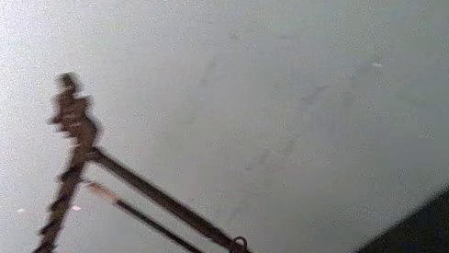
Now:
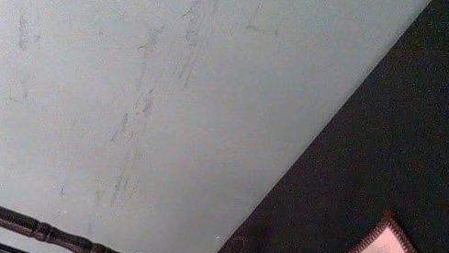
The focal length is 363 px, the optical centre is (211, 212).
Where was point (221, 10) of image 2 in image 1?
[380, 81]
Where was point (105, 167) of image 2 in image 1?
[233, 191]
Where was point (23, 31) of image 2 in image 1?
[209, 73]
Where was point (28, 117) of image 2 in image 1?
[184, 138]
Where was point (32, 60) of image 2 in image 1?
[207, 95]
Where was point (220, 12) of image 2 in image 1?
[379, 82]
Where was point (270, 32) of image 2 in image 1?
[417, 104]
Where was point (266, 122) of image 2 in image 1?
[390, 177]
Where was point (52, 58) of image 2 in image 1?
[224, 96]
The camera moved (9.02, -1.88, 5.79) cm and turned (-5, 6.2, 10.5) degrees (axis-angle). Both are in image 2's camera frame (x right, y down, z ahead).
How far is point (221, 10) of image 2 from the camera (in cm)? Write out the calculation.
Match in image 1: (380, 81)
Lens distortion: small
Corrected for the turn = (380, 81) rotated by (5, -6.2, -10.5) degrees = (311, 25)
Disparity in x = 311 - 221 = 90 px
Pixels from centre = 311 - 211 = 100 px
Depth = (focal length × move right - pixels from centre × move ahead) / disparity = (363 × 9.02 - 100 × 5.79) / 90 = (3274.26 - 579) / 90 = 2695.26 / 90 = 29.9 cm
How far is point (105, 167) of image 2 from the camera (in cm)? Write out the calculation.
Match in image 1: (233, 191)
Lens distortion: small
Corrected for the turn = (233, 191) rotated by (5, -6.2, -10.5) degrees = (187, 159)
Disparity in x = 187 - 105 = 82 px
Pixels from centre = 187 - 211 = -24 px
Depth = (focal length × move right - pixels from centre × move ahead) / disparity = (363 × 9.02 - (-24) × 5.79) / 82 = (3274.26 - (-138.96)) / 82 = 3413.22 / 82 = 41.6 cm
